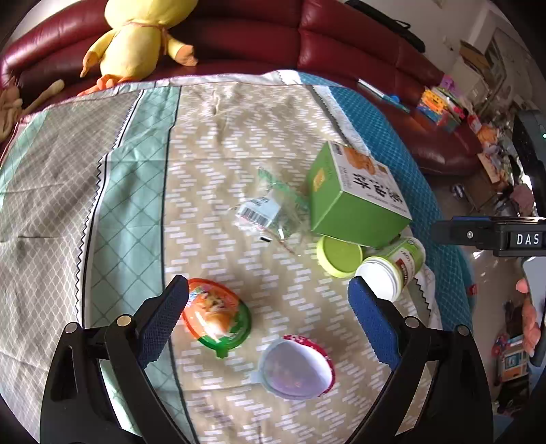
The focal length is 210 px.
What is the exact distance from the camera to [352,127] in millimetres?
364

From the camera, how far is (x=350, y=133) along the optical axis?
35.4cm

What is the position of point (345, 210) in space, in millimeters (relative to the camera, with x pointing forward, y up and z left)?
(184, 10, -72)

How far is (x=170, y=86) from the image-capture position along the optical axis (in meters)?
0.332

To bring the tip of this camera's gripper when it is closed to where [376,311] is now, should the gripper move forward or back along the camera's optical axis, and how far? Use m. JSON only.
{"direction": "back", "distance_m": 0.054}

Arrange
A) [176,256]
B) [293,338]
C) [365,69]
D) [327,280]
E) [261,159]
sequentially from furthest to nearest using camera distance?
[365,69]
[261,159]
[327,280]
[176,256]
[293,338]

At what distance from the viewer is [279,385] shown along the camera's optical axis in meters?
0.134

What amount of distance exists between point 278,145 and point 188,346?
0.892 feet

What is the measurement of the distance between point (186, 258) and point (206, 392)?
125 mm

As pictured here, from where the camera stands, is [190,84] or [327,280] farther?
[190,84]

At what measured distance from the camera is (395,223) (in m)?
0.190

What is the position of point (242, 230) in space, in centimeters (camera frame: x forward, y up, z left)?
(21.3, -0.9, 2.5)

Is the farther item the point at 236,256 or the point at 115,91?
the point at 115,91

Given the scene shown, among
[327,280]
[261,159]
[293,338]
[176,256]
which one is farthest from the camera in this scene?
[261,159]

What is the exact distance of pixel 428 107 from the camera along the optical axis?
1.005 m

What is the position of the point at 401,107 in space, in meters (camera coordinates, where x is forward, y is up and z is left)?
(0.832, 0.615, -0.725)

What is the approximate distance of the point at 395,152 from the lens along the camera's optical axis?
0.346m

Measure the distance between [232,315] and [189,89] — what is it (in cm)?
40.0

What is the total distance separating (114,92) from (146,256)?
1.266ft

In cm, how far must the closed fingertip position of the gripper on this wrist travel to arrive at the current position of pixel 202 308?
6.1

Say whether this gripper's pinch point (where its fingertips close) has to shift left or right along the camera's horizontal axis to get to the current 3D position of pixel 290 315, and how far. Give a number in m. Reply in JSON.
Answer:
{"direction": "right", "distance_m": 0.022}

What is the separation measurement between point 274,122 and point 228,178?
0.147m

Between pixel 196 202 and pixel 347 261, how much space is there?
17.5 centimetres

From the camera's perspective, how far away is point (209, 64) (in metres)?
0.554

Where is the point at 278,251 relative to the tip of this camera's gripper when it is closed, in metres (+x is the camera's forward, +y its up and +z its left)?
(0.080, 0.005, -0.013)

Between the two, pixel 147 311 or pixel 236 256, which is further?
pixel 236 256

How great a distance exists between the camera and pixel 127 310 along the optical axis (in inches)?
5.68
